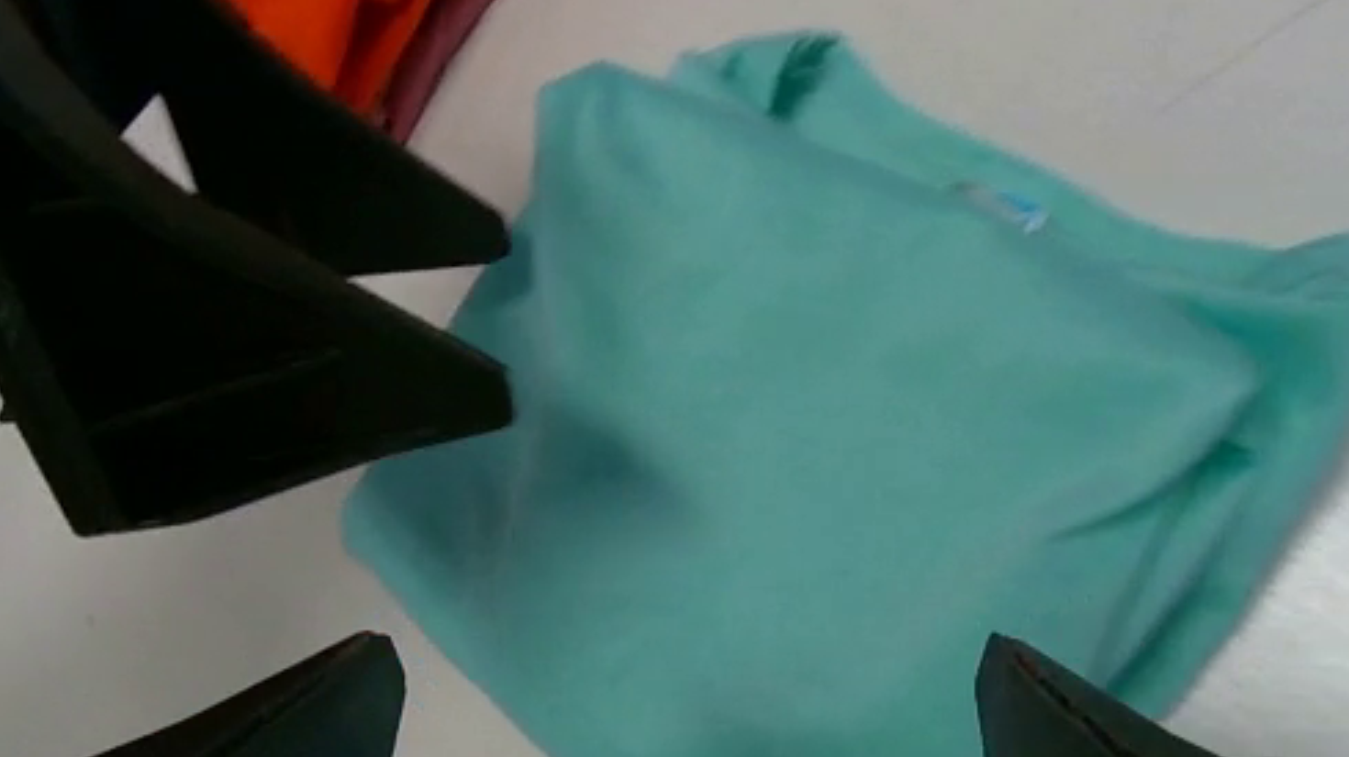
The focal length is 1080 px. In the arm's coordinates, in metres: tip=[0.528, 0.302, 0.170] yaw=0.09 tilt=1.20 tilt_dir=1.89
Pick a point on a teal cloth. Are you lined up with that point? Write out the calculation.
Teal cloth: at (876, 400)
Where the gripper would land if lowered straight down: (957, 724)
Error right in the picture ≈ -0.017 m
Error up in the picture ≈ 0.081 m
Picture right, in the arm's axes = (cos(yaw), sin(yaw)) = (cos(0.09), sin(0.09)) = (0.996, 0.090)
Picture up, in the arm's axes = (-sin(yaw), cos(yaw)) = (-0.090, 0.996)
Move = error right × picture right + error up × picture up = -0.017 × (0.996, 0.090) + 0.081 × (-0.090, 0.996) = (-0.024, 0.079) m
New position = tip + move = (0.528, 0.302) + (-0.024, 0.079) = (0.504, 0.381) m
Length of the move = √((-0.024)² + 0.079²) = 0.083 m
Lined up (within 0.02 m)? 0.083 ≥ 0.02, so no
